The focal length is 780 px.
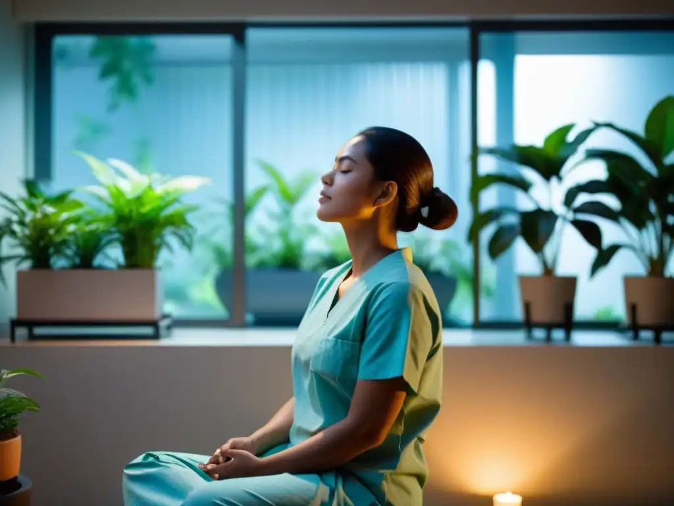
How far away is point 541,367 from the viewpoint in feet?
8.76

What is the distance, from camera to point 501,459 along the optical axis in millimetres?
2689

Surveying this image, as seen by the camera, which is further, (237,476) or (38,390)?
(38,390)

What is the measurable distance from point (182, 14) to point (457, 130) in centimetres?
119

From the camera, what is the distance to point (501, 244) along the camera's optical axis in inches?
111

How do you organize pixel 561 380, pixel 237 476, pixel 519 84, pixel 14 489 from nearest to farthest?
pixel 237 476, pixel 14 489, pixel 561 380, pixel 519 84

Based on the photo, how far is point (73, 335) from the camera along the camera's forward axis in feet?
9.66

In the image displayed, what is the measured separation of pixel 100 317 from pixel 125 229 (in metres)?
0.33

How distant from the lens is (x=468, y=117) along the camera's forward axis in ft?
10.4

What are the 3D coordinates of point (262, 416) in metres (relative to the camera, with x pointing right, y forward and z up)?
(-0.26, 2.70, -0.57)

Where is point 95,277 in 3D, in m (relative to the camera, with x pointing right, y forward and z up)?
(-0.87, 2.81, -0.09)

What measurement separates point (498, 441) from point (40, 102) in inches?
88.9

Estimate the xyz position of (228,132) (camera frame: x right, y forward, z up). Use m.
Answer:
(-0.45, 3.22, 0.50)

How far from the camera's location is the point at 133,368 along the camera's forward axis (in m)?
2.70

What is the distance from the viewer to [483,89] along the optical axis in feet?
10.4

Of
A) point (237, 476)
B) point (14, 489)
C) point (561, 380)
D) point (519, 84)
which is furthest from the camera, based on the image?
point (519, 84)

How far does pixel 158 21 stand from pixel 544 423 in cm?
216

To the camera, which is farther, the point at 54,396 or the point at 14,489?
the point at 54,396

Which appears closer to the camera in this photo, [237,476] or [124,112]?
[237,476]

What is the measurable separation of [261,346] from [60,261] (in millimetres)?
920

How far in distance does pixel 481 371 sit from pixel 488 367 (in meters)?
0.03

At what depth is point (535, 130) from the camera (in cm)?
317

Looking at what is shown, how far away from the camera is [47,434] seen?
8.84ft
